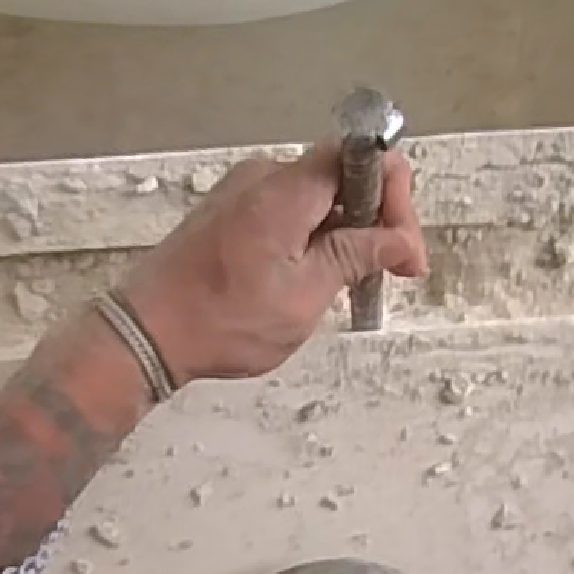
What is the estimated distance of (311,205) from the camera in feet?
1.26

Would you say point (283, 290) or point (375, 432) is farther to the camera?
point (375, 432)

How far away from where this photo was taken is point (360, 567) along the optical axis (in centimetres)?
48.1

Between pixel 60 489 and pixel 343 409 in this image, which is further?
pixel 343 409

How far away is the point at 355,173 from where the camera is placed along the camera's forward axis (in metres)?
0.38

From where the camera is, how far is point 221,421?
51.1 centimetres

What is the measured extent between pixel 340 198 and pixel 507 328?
0.16 m

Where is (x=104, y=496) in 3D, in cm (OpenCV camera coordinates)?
(-9.1, 10.5, 51.2)

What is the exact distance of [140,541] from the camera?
20.22 inches

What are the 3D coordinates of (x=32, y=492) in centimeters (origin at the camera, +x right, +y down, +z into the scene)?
(-9.2, 7.4, 37.1)

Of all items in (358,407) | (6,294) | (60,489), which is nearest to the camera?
(60,489)

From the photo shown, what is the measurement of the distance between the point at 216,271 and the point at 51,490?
0.10m

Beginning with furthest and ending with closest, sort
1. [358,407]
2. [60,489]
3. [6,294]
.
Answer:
1. [6,294]
2. [358,407]
3. [60,489]

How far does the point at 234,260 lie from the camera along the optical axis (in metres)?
0.39

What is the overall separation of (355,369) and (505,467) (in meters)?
0.09

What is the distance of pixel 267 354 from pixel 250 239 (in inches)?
1.87

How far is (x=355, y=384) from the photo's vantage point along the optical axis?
19.96 inches

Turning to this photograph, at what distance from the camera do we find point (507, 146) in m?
0.54

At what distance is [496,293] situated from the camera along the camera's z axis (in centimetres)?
53.9

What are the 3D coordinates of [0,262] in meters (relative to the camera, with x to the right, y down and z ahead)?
(-0.161, -0.015, 0.566)

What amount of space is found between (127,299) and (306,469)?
0.17 meters

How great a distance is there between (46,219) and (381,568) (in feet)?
0.84

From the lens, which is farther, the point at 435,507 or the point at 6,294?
the point at 6,294
